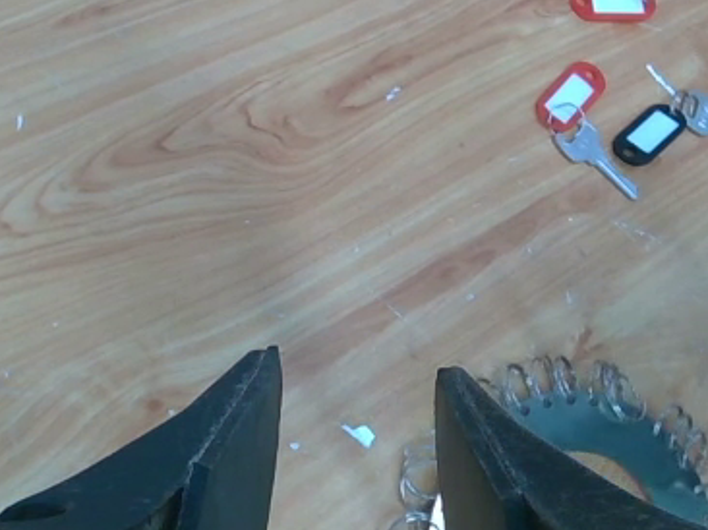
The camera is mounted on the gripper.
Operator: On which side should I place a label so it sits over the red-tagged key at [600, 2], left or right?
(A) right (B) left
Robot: A
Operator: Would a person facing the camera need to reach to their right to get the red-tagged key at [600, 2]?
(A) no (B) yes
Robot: A
